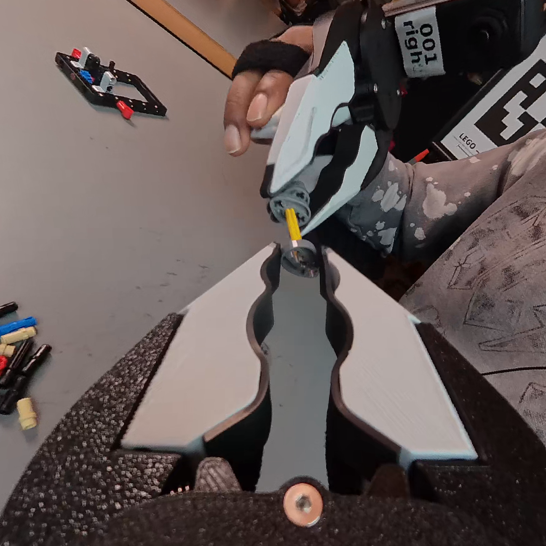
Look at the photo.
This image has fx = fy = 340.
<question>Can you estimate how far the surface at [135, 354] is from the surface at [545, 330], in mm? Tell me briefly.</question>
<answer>Straight line: 265 millimeters.</answer>
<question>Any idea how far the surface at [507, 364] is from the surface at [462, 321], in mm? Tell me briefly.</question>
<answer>Approximately 53 millimeters.</answer>
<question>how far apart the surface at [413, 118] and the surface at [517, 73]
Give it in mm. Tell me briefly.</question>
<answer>Somewhere around 514 millimeters.</answer>
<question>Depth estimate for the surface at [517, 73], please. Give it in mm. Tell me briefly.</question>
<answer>658 millimeters from the camera.</answer>
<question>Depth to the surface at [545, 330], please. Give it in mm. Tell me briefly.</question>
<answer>Somewhere near 223 millimeters.</answer>
